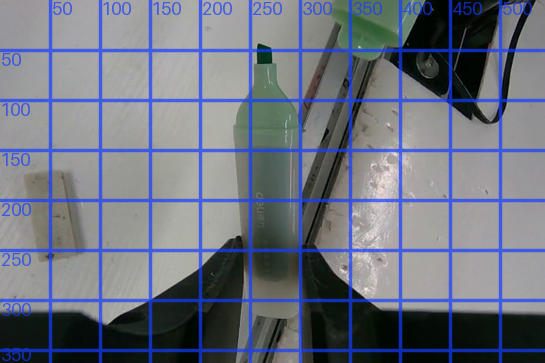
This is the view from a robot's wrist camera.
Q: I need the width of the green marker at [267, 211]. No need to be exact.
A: 2 cm
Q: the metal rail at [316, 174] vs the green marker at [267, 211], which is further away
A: the metal rail
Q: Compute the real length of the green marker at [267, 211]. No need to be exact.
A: 10 cm
